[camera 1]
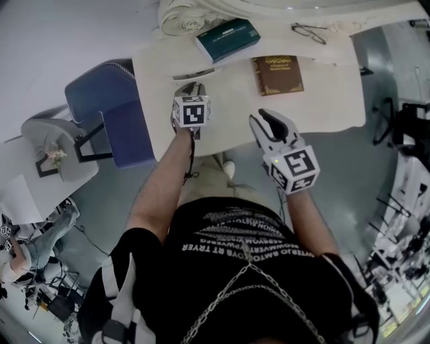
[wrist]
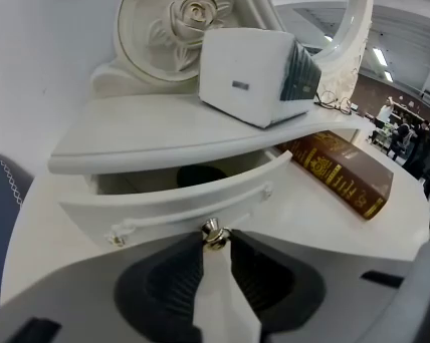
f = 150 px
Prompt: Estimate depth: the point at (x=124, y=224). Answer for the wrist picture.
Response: 3.2in.

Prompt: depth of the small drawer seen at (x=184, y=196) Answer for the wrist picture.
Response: The camera is 3.4in from the small drawer seen at (x=184, y=196).

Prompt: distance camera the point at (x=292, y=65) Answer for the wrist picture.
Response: The camera is 3.3in from the point at (x=292, y=65).

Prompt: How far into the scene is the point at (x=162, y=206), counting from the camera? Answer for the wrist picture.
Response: Maybe 3.3in.

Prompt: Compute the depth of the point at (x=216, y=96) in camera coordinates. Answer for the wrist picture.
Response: It's roughly 5.2in from the lens.

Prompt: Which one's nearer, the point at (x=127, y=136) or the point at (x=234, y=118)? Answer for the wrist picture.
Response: It's the point at (x=127, y=136).

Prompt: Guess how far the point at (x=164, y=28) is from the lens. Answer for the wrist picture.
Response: The point at (x=164, y=28) sits about 4.7in away.

